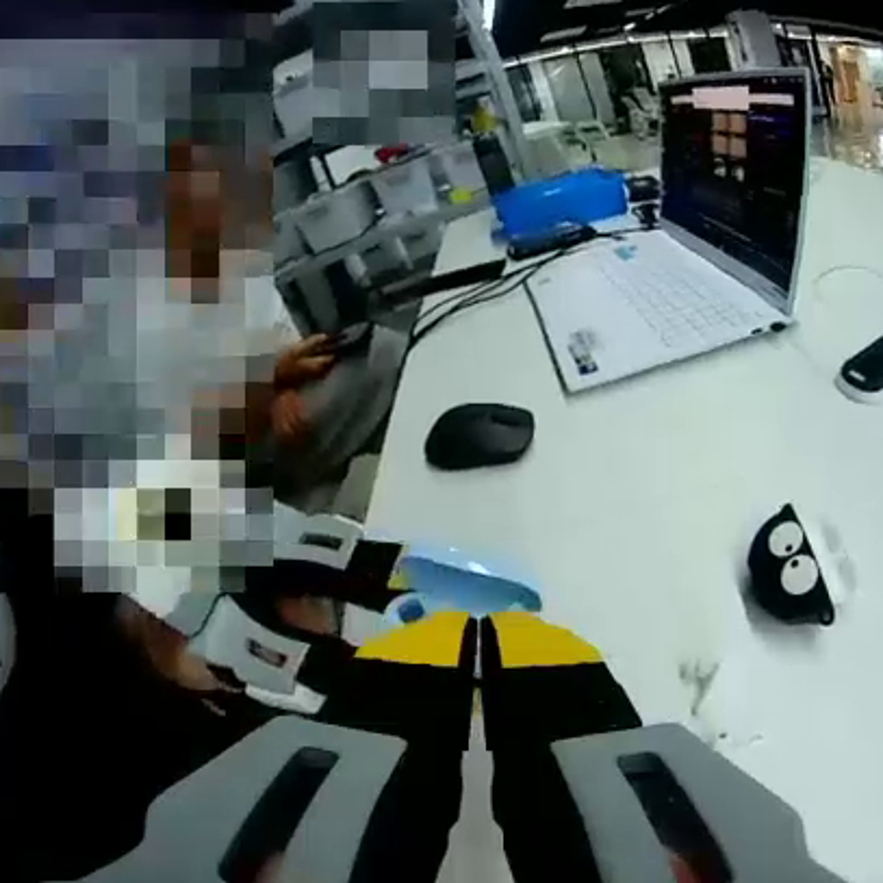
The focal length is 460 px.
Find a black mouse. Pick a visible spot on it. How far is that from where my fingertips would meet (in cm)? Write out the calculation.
Where the fingertips would meet: pixel (524, 584), depth ≈ 12.8 cm
Black mouse: pixel (478, 434), depth ≈ 38.0 cm
Ahead = object depth − fingertip depth = 38.0 − 12.8 = 25.2 cm
Right of the fingertips ≈ -1.8 cm
Down from the fingertips ≈ -2.4 cm
Total distance = √(ahead² + right² + down²) = √(25.2² + (-1.8)² + (-2.4)²) = 25.4 cm
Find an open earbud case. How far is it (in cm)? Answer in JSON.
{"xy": [461, 578], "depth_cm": 13.3}
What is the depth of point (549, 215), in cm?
86.2
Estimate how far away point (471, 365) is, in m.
0.534
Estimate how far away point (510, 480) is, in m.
0.364
